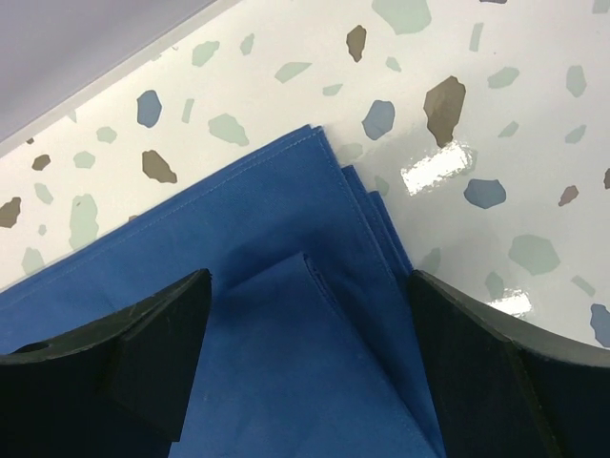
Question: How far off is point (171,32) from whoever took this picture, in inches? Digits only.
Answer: 6.5

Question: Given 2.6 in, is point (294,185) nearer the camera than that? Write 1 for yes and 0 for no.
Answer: 0

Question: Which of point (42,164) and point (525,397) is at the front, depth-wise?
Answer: point (525,397)

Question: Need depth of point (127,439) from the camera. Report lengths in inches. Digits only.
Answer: 3.3

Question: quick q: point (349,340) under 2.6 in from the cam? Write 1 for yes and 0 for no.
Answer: 0

